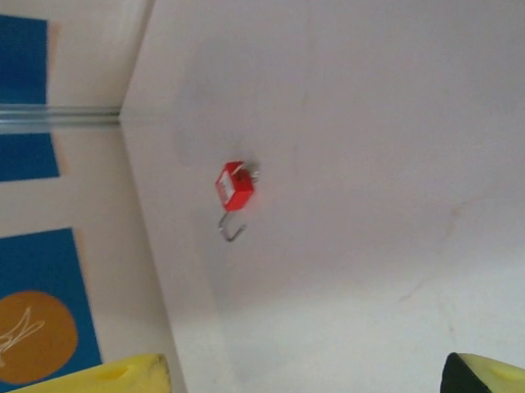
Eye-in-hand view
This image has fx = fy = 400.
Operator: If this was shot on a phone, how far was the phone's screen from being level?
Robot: 60°
